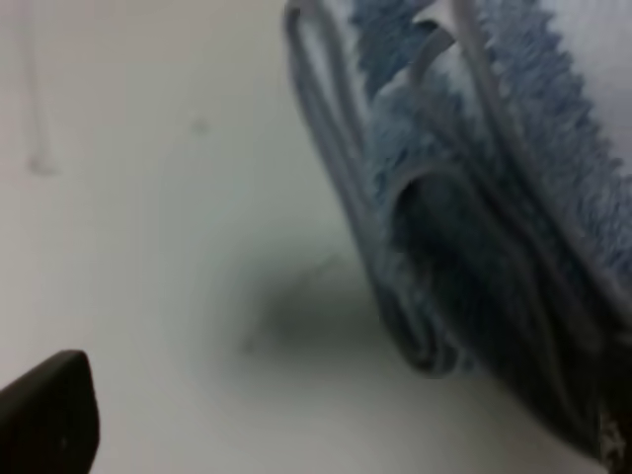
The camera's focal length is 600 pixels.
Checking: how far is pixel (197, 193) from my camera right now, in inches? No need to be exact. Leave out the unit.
10
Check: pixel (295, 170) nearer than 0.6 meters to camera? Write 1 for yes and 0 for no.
1
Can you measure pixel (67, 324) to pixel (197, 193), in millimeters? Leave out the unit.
70
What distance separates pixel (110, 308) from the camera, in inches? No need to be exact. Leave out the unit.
9
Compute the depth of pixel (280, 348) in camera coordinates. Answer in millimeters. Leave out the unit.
250
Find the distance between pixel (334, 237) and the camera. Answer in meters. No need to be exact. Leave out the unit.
0.26
